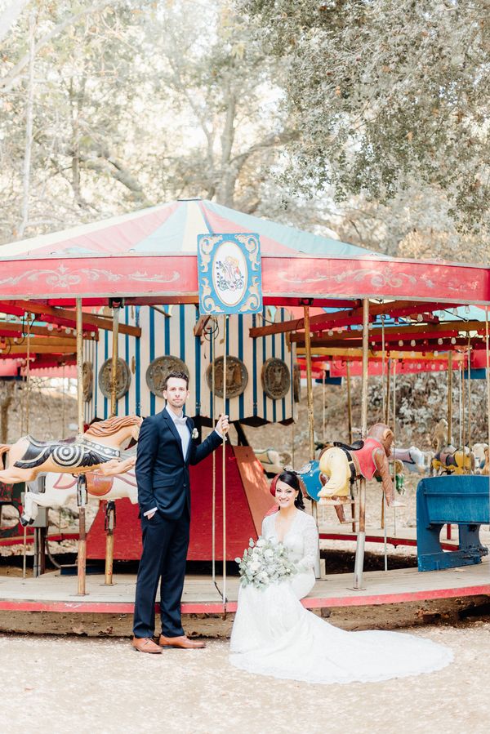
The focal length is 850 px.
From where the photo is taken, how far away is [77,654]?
20.7 feet

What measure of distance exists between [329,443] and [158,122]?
59.1 ft

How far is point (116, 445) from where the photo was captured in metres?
7.09

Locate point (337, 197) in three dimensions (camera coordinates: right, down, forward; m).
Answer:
(1.60, -2.93, 14.68)

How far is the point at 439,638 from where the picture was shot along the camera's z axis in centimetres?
690

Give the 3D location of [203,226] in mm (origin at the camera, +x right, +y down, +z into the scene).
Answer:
(-436, -1486, 9000)

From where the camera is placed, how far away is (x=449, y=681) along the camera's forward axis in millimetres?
5477

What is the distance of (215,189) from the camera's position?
23.9 meters

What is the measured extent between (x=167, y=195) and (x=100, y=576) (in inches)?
680

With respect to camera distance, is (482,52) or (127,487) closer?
(127,487)

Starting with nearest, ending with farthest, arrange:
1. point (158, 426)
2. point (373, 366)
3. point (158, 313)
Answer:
point (158, 426) < point (158, 313) < point (373, 366)

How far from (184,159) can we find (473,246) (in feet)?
28.6

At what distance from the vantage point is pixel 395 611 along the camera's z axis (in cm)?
834

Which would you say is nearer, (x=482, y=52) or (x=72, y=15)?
(x=482, y=52)

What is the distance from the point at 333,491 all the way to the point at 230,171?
17.4 meters

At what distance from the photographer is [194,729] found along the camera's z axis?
15.3 ft

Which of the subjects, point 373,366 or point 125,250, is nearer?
point 125,250

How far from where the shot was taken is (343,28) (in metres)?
12.4

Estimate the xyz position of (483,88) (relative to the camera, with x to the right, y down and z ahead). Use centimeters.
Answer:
(342, -401, 1224)

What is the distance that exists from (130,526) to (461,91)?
7.82 meters

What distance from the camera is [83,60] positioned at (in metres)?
21.5

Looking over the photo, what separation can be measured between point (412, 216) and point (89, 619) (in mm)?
14585

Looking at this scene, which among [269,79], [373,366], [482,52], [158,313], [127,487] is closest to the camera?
[127,487]
